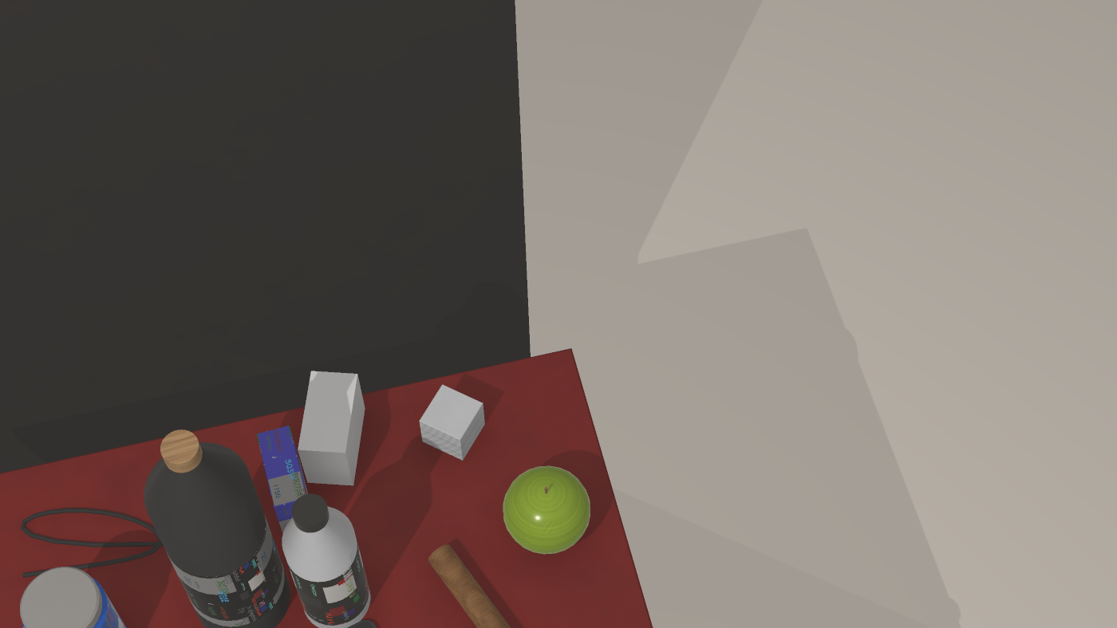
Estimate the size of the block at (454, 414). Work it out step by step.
True span ≈ 5.8 cm
Endpoints: (439, 448), (464, 395)
Apparent span = sqrt((464 - 439)^2 + (448 - 395)^2) = 59 px
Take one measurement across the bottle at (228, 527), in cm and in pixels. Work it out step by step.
True span ≈ 8.5 cm
Endpoints: (166, 550), (264, 514)
Apparent span = sqrt((264 - 166)^2 + (550 - 514)^2) = 104 px
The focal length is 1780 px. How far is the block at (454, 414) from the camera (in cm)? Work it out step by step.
Distance from the camera = focal length * true span / apparent span = 1780 * 5.8 / 59 = 175.0 cm
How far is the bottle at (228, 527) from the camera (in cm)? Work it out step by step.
Distance from the camera = focal length * true span / apparent span = 1780 * 8.5 / 104 = 145.5 cm
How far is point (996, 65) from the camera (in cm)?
298.0
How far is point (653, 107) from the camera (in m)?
2.941
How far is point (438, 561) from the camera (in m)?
1.650
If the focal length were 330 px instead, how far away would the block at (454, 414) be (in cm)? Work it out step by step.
Distance from the camera = focal length * true span / apparent span = 330 * 5.8 / 59 = 32.4 cm
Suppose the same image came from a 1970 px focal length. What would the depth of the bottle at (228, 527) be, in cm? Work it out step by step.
Distance from the camera = focal length * true span / apparent span = 1970 * 8.5 / 104 = 161.0 cm
